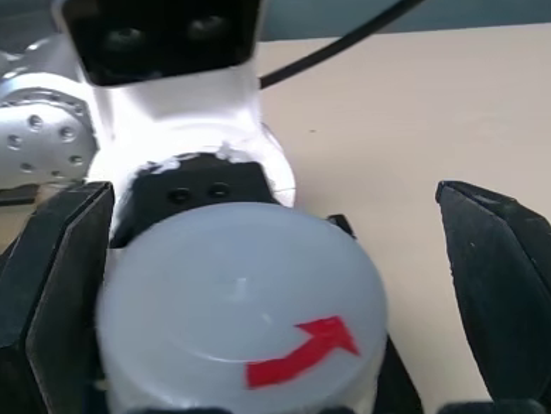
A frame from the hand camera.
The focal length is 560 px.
Query: Q: distance between point (x=218, y=221) and point (x=531, y=255), in millimetres? Roughly is fine.
Result: approximately 59 mm
Query: Q: distance between point (x=157, y=99) and point (x=67, y=20), in millimetres? Roughly is fine.
Result: approximately 43 mm
Query: Q: distance between point (x=141, y=28) and point (x=533, y=122), in millimetres? Roughly is fine.
Result: approximately 448 mm
Query: how far behind point (x=531, y=255), depth-wise, is point (x=141, y=28), in millimetres? Roughly is fine.
Result: approximately 51 mm
Query: How far is point (x=465, y=270) from me, looking through this camera, in millimetres? Roughly is fine.
Result: approximately 113 mm
Query: Is point (x=533, y=122) nearer the camera than point (x=67, y=20), or is it the reverse?
Result: point (x=67, y=20)
Query: How far away does point (x=157, y=99) sit from the point where this was shot, in millimetres? Roughly is fine.
Result: approximately 175 mm
